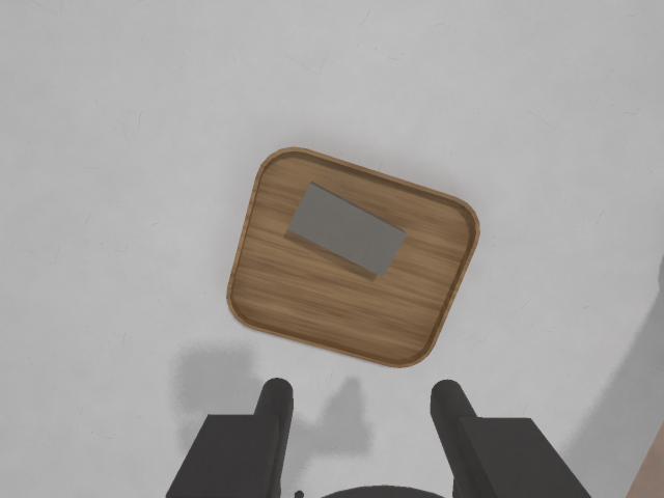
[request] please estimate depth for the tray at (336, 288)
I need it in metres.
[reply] Approx. 0.255 m
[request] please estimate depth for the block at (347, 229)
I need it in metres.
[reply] Approx. 0.229 m
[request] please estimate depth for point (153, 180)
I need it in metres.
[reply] Approx. 0.238 m
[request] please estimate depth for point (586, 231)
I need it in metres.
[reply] Approx. 0.251 m
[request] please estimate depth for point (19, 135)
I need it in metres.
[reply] Approx. 0.230 m
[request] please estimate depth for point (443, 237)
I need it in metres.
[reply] Approx. 0.247 m
